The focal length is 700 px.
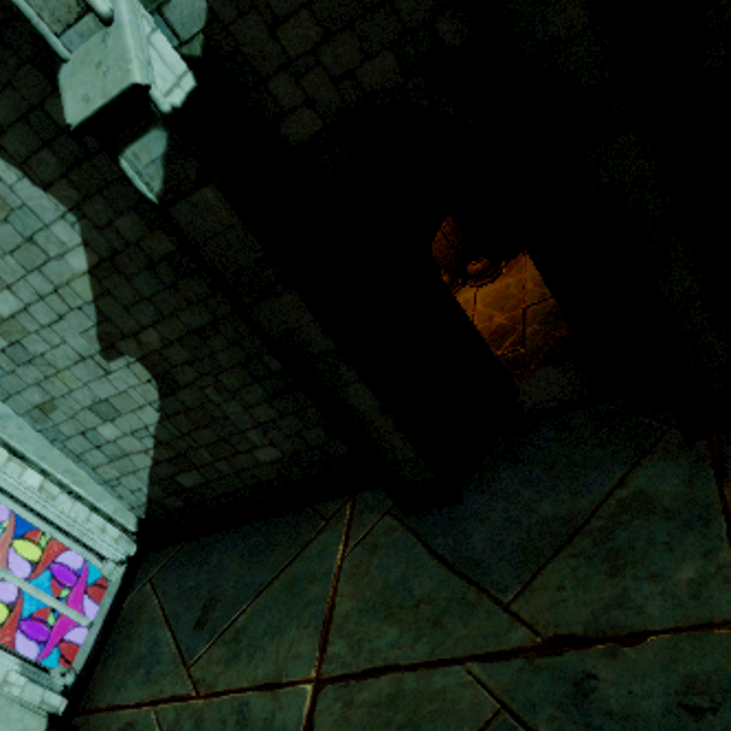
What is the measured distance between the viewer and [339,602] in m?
7.83

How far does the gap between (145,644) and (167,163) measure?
6471 millimetres

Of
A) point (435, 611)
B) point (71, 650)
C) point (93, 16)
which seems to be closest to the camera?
point (93, 16)

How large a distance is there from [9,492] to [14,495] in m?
0.06

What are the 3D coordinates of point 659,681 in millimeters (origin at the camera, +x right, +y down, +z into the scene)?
(2279, 2448, 5284)

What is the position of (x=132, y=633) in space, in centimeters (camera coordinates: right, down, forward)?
(-316, 367, 970)

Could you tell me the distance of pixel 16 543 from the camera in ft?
32.4

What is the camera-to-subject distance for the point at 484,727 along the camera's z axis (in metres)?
5.86

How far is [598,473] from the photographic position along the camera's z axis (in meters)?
6.96

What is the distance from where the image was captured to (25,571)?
995 cm

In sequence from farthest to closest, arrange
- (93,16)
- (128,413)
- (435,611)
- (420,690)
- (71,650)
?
(71,650) > (128,413) > (435,611) > (420,690) > (93,16)

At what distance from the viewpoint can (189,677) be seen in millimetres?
8431

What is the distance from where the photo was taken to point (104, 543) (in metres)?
10.6

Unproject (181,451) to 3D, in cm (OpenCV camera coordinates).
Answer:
(-246, 116, 955)

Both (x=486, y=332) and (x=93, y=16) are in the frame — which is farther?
(x=486, y=332)

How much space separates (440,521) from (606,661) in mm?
2530

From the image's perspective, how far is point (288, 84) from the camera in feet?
19.9

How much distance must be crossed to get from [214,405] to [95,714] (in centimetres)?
421

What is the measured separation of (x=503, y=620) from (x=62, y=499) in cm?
673

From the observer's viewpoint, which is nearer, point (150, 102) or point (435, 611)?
point (150, 102)

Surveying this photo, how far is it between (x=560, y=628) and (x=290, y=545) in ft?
13.0

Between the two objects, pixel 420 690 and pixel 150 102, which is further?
pixel 420 690

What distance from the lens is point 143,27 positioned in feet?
18.9
